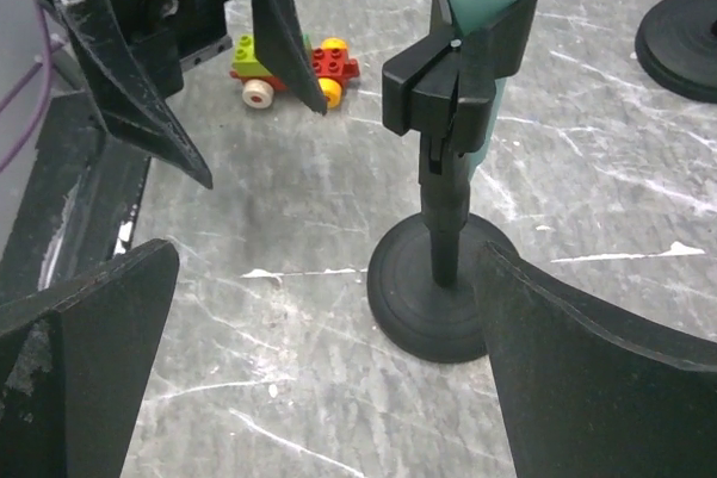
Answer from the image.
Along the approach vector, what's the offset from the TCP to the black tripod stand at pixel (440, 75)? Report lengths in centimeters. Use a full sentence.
Ignoring sideways offset, the black tripod stand at pixel (440, 75) is ahead of the fingertips along the approach axis by 6.6 centimeters.
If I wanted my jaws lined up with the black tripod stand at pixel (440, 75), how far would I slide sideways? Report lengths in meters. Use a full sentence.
In the left-right direction, the black tripod stand at pixel (440, 75) is displaced from the claw by 0.041 meters right.
